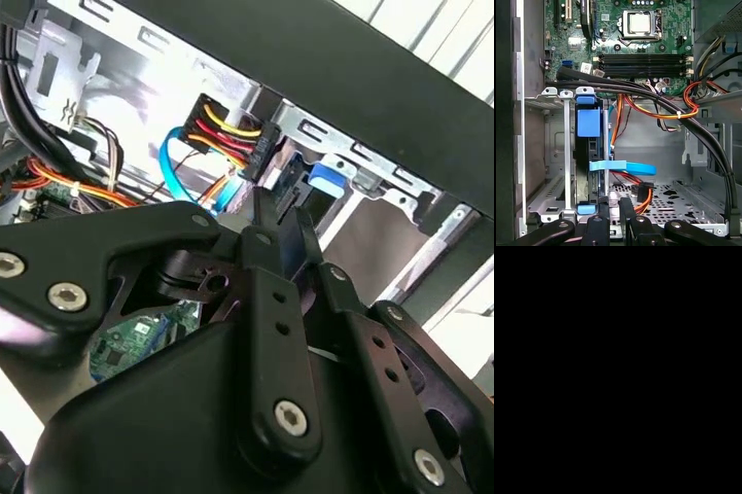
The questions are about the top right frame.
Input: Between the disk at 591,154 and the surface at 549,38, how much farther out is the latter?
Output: 0.128 m
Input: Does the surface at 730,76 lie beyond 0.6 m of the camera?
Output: no
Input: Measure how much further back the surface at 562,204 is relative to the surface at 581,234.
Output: 0.113 m
